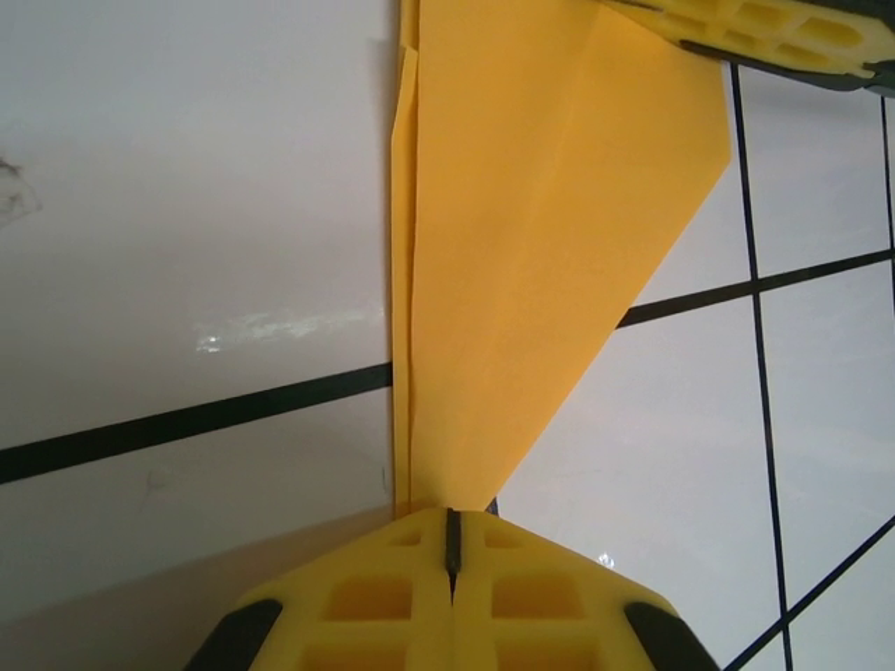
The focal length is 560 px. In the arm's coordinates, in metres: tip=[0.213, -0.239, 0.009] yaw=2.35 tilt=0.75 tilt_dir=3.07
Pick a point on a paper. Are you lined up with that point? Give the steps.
Paper: at (546, 238)
Where the gripper would land if lowered vertically: (440, 533)
Offset right in the picture ≈ 0.024 m
Offset up in the picture ≈ 0.054 m
Picture right, in the arm's axes = (cos(yaw), sin(yaw)) = (cos(2.35), sin(2.35)) = (-0.703, 0.711)
Picture up, in the arm's axes = (-sin(yaw), cos(yaw)) = (-0.711, -0.703)
Move = offset right × picture right + offset up × picture up = 0.024 × (-0.703, 0.711) + 0.054 × (-0.711, -0.703) = (-0.055, -0.021) m
New position = tip + move = (0.213, -0.239) + (-0.055, -0.021) = (0.158, -0.260) m
Length of the move = √((-0.055)² + (-0.021)²) = 0.059 m
Lined up (within 0.02 m)? 0.059 ≥ 0.02, so no
